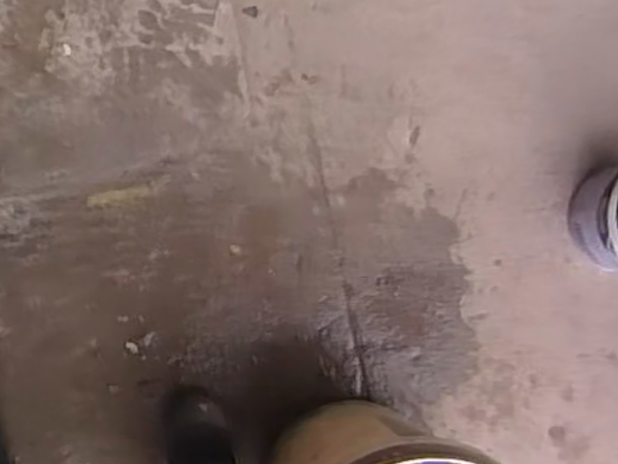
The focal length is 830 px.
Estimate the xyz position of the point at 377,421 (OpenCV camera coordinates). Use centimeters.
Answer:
(8.3, 23.7, 104.2)

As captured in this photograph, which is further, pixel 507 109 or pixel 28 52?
pixel 507 109

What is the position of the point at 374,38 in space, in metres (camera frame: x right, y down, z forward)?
(0.092, -0.284, 1.255)

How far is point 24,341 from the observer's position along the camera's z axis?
3.852ft

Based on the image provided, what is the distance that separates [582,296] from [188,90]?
0.650 meters

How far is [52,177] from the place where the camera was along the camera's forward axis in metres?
1.161

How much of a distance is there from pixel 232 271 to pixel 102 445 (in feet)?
1.060

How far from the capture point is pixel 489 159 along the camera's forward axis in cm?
133.0

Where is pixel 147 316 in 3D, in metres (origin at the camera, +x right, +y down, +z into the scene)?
(-0.238, 0.124, 1.198)

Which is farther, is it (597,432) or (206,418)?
(597,432)

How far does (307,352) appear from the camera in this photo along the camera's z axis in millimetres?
1245

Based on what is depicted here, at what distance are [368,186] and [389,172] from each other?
3.6 cm

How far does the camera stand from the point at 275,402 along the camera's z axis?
1.268m

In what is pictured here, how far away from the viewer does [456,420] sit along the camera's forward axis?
127.9cm

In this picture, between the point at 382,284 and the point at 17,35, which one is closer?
the point at 17,35

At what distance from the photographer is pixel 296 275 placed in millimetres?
1210

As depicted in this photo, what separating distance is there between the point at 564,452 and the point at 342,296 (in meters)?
0.421

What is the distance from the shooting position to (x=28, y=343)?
1.174 m

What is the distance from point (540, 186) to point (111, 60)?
0.644 meters

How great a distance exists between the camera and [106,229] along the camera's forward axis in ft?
3.912

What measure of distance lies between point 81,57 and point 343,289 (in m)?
0.505
